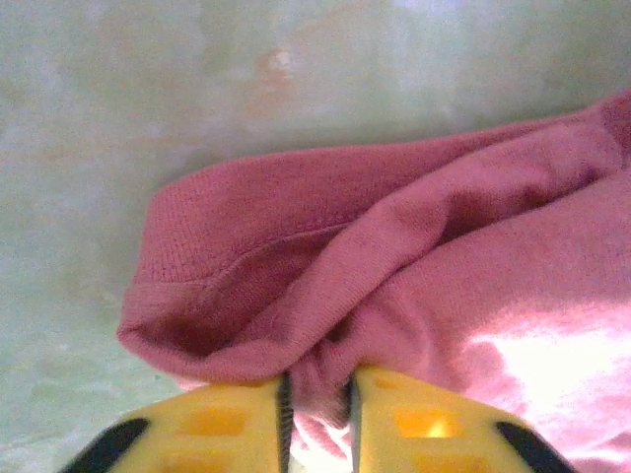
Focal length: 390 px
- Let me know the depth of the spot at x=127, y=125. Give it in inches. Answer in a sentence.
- It's roughly 3.1 in from the lens.
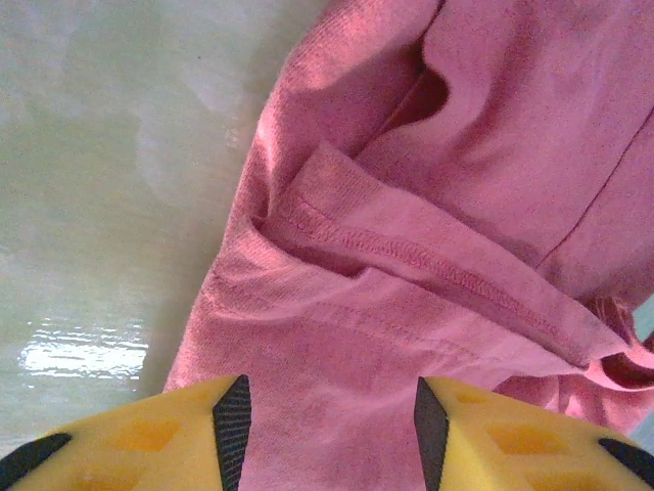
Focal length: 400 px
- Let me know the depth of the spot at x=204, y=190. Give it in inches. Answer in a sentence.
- It's roughly 4.1 in from the lens.
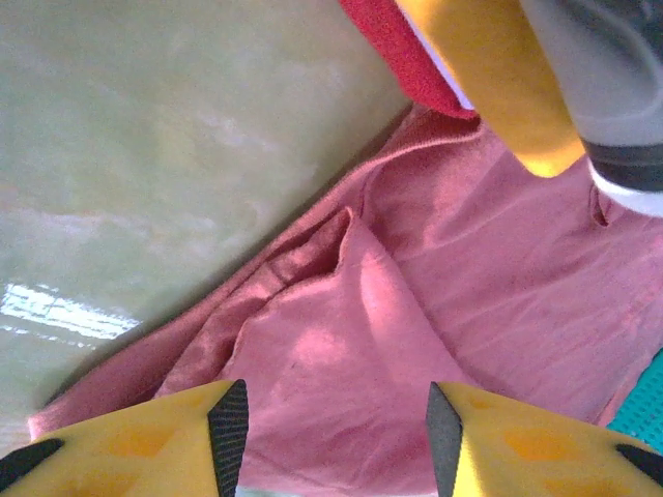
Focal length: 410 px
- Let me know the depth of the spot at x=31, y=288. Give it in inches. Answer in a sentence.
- It's roughly 4.8 in from the lens.
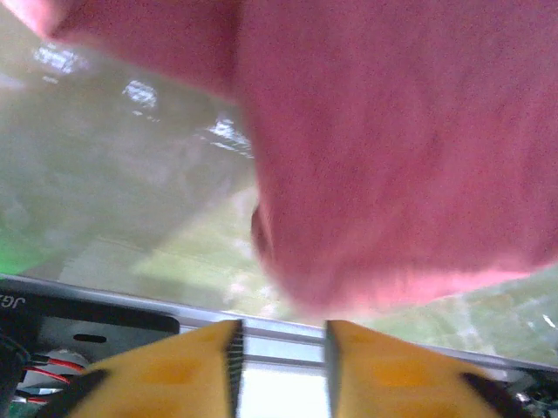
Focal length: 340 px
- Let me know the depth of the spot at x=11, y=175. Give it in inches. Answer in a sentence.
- It's roughly 4.8 in from the lens.
